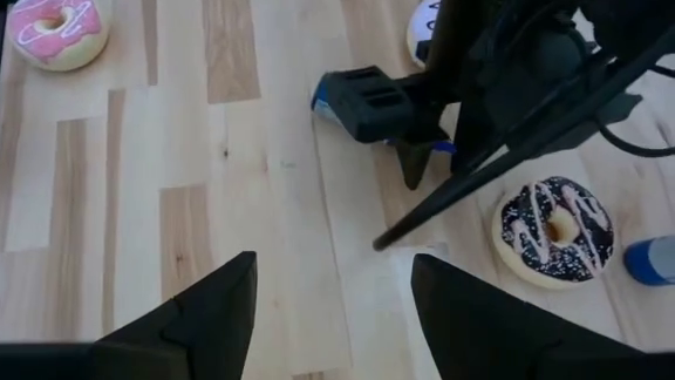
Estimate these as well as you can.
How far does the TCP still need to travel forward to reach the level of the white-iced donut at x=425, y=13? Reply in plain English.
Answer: Along the tool axis, the white-iced donut at x=425, y=13 sits beyond the tool tip by 272 mm.
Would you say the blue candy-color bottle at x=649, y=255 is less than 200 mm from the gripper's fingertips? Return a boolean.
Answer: false
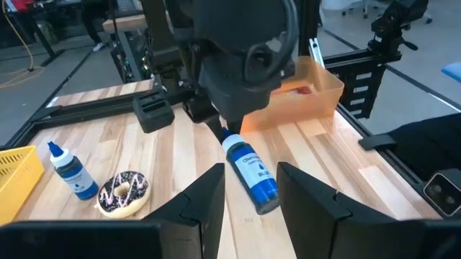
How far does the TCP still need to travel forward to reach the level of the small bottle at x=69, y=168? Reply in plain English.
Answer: Along the tool axis, the small bottle at x=69, y=168 sits beyond the tool tip by 223 mm.
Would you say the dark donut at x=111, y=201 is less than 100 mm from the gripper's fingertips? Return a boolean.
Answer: false
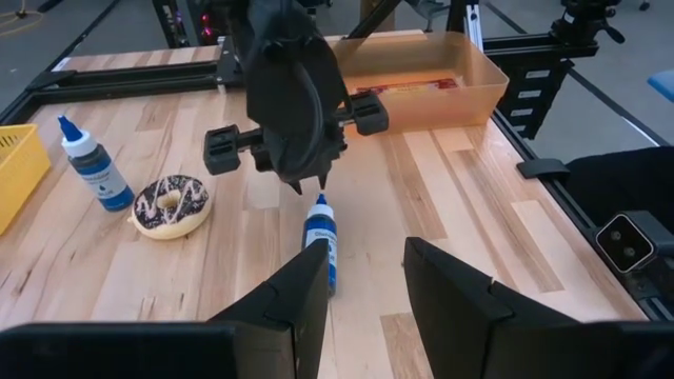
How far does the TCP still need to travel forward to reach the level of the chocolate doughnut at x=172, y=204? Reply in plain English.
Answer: Along the tool axis, the chocolate doughnut at x=172, y=204 sits beyond the tool tip by 255 mm.
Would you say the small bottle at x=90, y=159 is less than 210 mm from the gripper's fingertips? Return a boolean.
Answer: false
